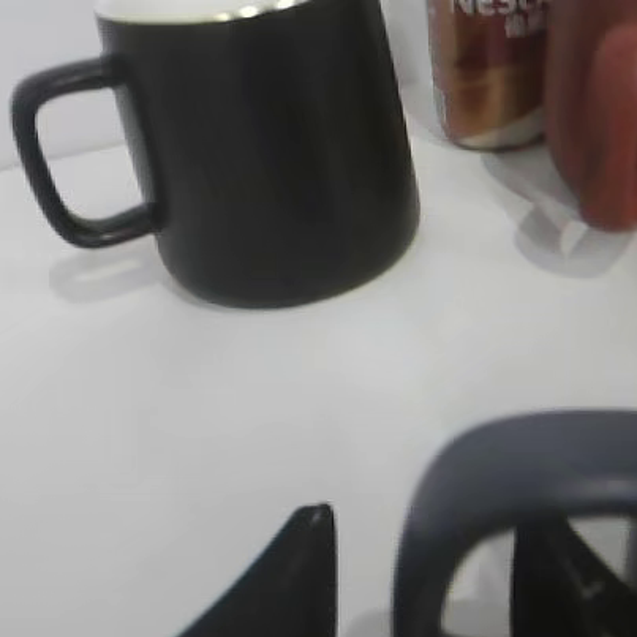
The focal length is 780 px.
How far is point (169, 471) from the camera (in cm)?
18.6
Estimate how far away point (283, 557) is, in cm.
9.8
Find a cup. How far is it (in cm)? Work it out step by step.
Position in the image: (264, 125)
Endpoints: (19, 153), (410, 153)
Size in pixels = 410 - 19 = 391 px
True size ≈ 11.4 cm
Distance from the camera = focal length × true size / size in pixels = 780 × 11.4 / 391 = 22.7 cm
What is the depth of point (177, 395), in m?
0.210
